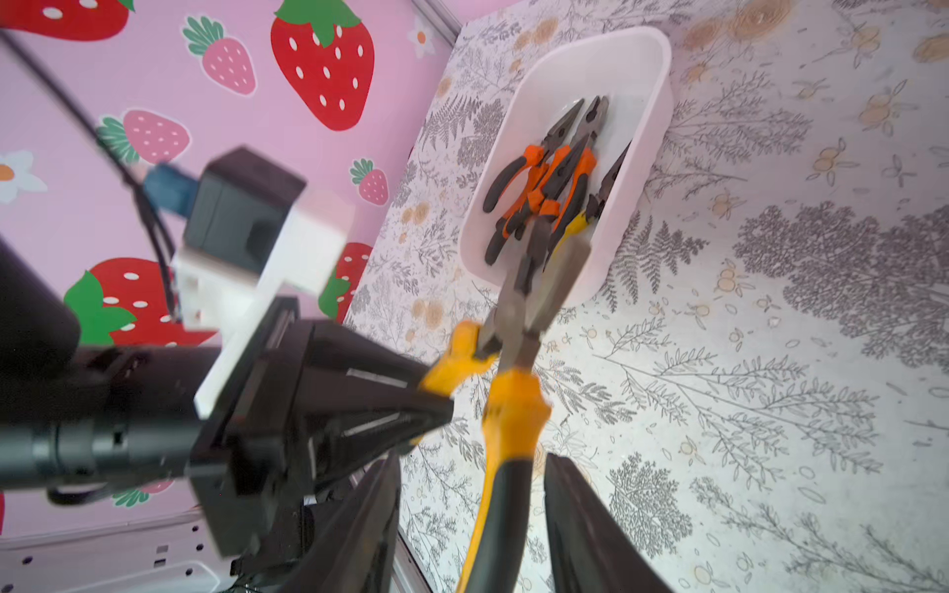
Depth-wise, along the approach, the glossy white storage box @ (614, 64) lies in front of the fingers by 34 cm.
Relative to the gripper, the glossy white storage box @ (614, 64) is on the right.
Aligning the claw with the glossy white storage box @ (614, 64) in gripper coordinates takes 15 cm to the right and 13 cm up.
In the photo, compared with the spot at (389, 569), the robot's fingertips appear higher.
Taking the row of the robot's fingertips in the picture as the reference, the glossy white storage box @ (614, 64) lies above it.
